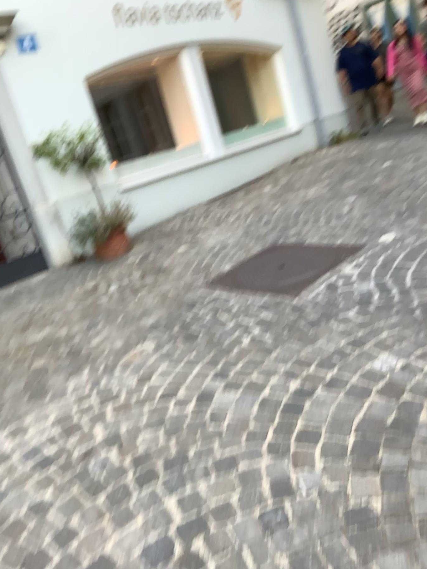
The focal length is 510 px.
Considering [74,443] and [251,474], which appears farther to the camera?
[74,443]

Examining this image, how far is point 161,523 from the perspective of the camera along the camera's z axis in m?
1.65

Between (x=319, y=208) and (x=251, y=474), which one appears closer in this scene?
(x=251, y=474)

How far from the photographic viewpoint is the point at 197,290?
3625 mm

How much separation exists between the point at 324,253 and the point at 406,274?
2.66 ft

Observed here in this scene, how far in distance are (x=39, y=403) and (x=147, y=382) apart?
0.58 m

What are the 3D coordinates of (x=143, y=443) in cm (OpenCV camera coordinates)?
(-29, 65, 206)

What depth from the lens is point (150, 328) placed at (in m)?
3.20

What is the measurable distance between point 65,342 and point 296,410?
6.02 feet

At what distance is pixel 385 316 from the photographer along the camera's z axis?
251 centimetres

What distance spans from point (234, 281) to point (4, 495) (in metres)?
2.05

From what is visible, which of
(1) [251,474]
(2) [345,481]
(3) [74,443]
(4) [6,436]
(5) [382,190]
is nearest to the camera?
(2) [345,481]

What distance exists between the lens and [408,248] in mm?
3207

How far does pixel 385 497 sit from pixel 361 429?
0.32 meters

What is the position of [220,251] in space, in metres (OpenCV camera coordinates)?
(0.06, -0.29, 4.41)

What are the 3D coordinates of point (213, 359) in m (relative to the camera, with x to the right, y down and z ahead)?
(0.00, 0.38, 2.60)

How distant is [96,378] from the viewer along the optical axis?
2725 mm

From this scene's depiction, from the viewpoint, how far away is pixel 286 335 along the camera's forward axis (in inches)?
103

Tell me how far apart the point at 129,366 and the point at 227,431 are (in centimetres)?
94

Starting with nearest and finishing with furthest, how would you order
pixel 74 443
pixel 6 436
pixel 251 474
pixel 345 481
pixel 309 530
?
pixel 309 530
pixel 345 481
pixel 251 474
pixel 74 443
pixel 6 436

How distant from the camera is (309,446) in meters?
1.81

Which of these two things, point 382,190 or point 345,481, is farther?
point 382,190

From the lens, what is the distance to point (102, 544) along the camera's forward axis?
1.62 m
